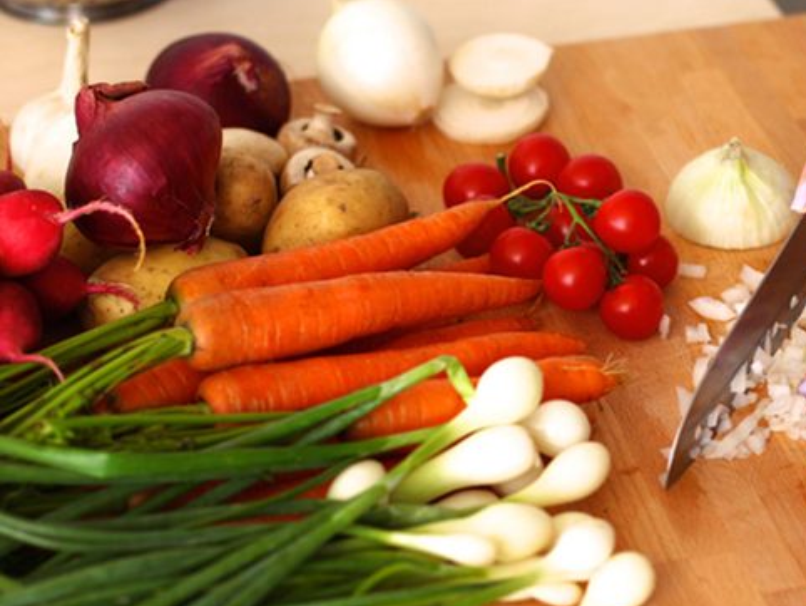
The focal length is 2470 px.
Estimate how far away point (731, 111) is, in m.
1.359
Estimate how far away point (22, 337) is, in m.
1.085
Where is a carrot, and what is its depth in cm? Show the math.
Position in the image: (363, 370)
Edges: (199, 394), (581, 340)
Apparent span = √((581 − 199)² + (394 − 340)²) = 386 px
True span ≈ 17.2 cm
Distance = focal length × true span / apparent span = 2470 × 17.2 / 386 = 110.1 cm
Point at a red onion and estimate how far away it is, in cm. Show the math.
Position in the image: (144, 163)
Edges: (119, 84), (169, 241)
Apparent span = √((169 − 119)² + (241 − 84)²) = 165 px
True span ≈ 7.5 cm
Distance = focal length × true span / apparent span = 2470 × 7.5 / 165 = 112.3 cm
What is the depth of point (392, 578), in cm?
102.7
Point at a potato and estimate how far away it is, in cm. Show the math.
Position in the image: (147, 277)
Edges: (82, 307), (238, 245)
Apparent span = √((238 − 82)² + (307 − 245)²) = 168 px
True span ≈ 7.8 cm
Distance = focal length × true span / apparent span = 2470 × 7.8 / 168 = 114.7 cm
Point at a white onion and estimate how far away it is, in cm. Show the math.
Position in the image: (731, 198)
Edges: (666, 200), (791, 196)
Apparent span = √((791 − 666)² + (200 − 196)²) = 125 px
True span ≈ 6.4 cm
Distance = focal length × true span / apparent span = 2470 × 6.4 / 125 = 126.5 cm
